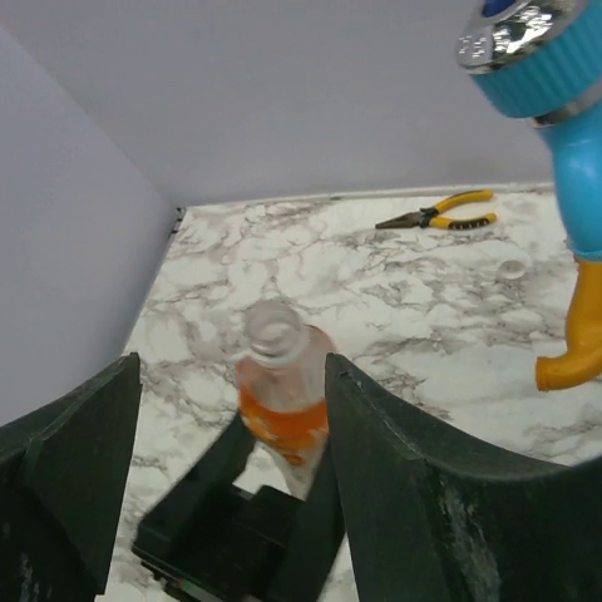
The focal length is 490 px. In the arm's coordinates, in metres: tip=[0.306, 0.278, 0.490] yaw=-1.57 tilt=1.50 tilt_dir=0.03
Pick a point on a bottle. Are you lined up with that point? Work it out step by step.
Bottle: pixel (280, 375)
Where the gripper would land, going straight down: (460, 567)
Error right in the image ≈ -0.021 m
Error up in the image ≈ 0.043 m
Image right, in the arm's axes = (cos(yaw), sin(yaw)) = (cos(-1.57), sin(-1.57)) = (0.001, -1.000)
Image up, in the arm's axes = (-sin(yaw), cos(yaw)) = (1.000, 0.001)
Move = error right * image right + error up * image up = -0.021 * (0.001, -1.000) + 0.043 * (1.000, 0.001) = (0.043, 0.021) m
Goal = tip + move = (0.306, 0.278) + (0.043, 0.021) = (0.349, 0.299) m
Distance to move = sqrt(0.043^2 + 0.021^2) = 0.048 m
Lined up (within 0.02 m)? 0.048 >= 0.02, so no
